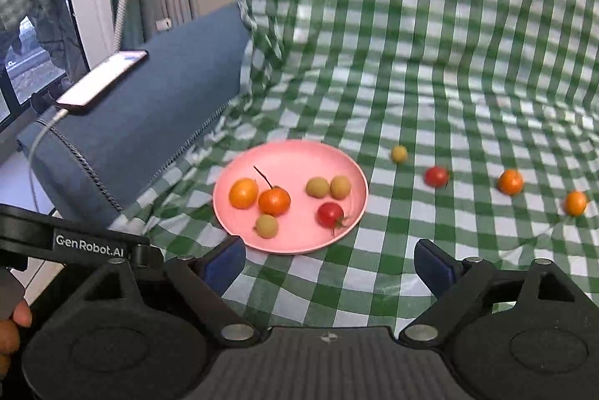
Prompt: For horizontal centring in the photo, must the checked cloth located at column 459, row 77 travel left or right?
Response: left

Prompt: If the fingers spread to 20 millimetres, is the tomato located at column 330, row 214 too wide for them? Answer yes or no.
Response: yes

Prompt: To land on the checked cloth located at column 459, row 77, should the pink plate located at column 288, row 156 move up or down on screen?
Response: up

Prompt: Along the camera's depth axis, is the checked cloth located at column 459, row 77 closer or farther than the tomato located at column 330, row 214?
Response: farther

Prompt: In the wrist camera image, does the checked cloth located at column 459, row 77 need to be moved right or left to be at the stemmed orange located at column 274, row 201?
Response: left

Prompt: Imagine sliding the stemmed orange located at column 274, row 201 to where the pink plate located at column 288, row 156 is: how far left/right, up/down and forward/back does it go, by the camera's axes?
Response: right by 5 millimetres, up by 58 millimetres, forward by 98 millimetres

